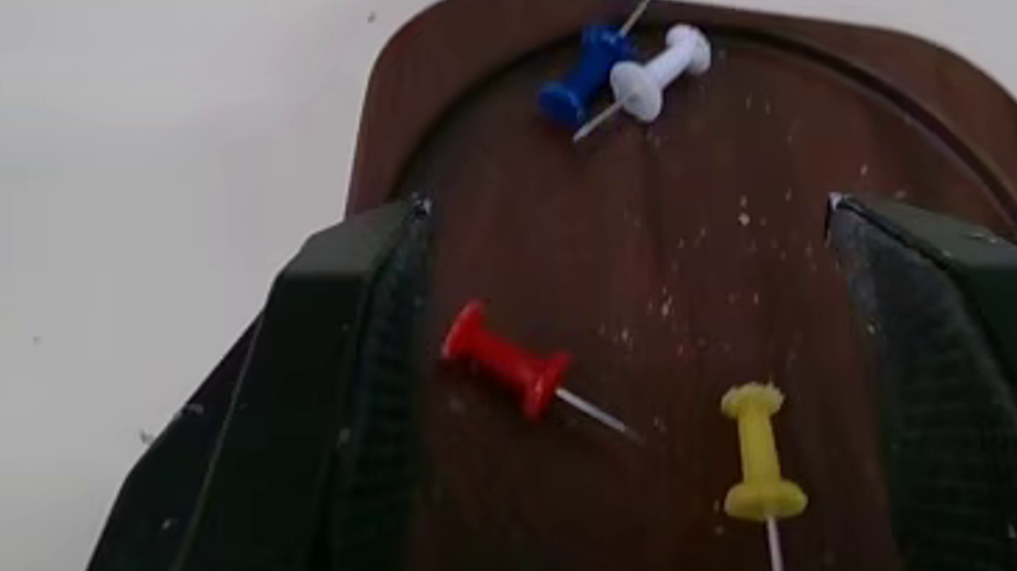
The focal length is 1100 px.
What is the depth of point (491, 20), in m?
0.154
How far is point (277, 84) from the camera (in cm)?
15.2
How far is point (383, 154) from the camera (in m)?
0.138
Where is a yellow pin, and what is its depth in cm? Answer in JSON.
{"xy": [762, 497], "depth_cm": 11.7}
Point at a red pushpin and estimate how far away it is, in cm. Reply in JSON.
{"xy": [530, 374], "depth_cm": 12.4}
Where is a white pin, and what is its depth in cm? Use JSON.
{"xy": [636, 82], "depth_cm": 14.7}
